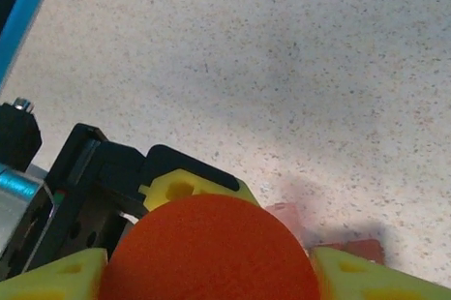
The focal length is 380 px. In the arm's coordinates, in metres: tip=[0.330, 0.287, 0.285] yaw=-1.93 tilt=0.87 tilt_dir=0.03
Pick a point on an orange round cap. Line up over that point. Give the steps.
Orange round cap: pixel (209, 280)
Where the gripper would land: (211, 270)
Error right in the picture ≈ 0.006 m
Error up in the picture ≈ -0.002 m
Picture right, in the arm's axes = (cos(yaw), sin(yaw)) = (cos(-1.93), sin(-1.93)) = (-0.352, -0.936)
Picture up, in the arm's axes = (-sin(yaw), cos(yaw)) = (0.936, -0.352)
Move = error right · picture right + error up · picture up = 0.006 · (-0.352, -0.936) + (-0.002) · (0.936, -0.352) = (-0.004, -0.005) m
Target = tip + move = (0.330, 0.287) + (-0.004, -0.005) = (0.326, 0.282) m
Length of the move = √((-0.004)² + (-0.005)²) = 0.006 m
Lined up before moving (within 0.02 m)? 0.006 < 0.02, so yes
